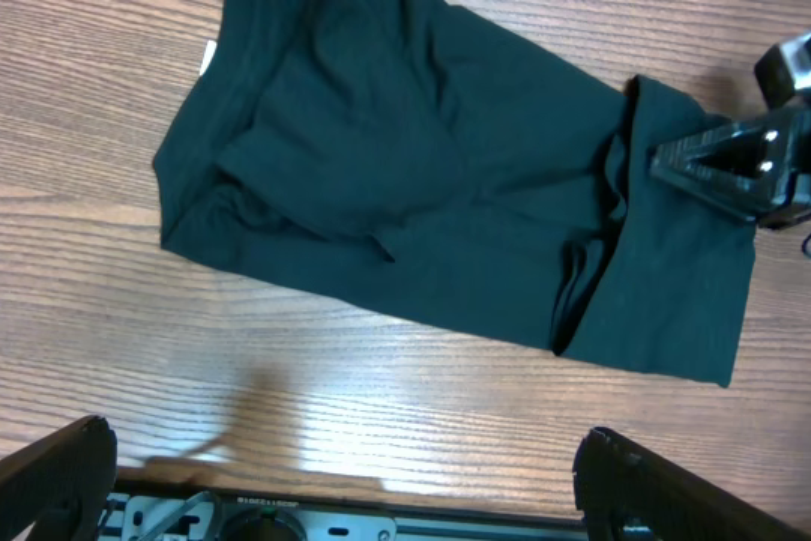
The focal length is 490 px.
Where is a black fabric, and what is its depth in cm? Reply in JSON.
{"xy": [401, 163], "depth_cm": 37.2}
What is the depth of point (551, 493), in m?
0.424
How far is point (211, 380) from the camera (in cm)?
37.2
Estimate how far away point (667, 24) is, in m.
0.395
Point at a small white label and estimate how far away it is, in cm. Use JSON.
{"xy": [212, 44], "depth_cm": 34.8}
